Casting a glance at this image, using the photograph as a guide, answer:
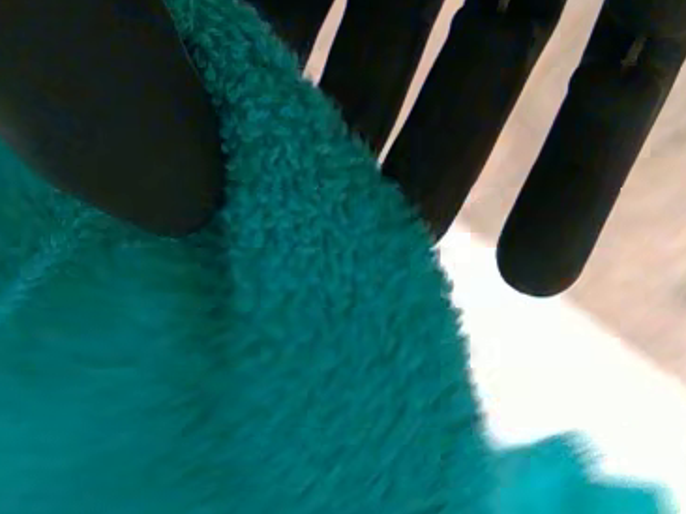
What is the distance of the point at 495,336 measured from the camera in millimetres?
537

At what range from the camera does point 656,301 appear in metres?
0.588

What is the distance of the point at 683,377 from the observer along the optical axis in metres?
0.583

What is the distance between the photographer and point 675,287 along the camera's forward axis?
0.580 m
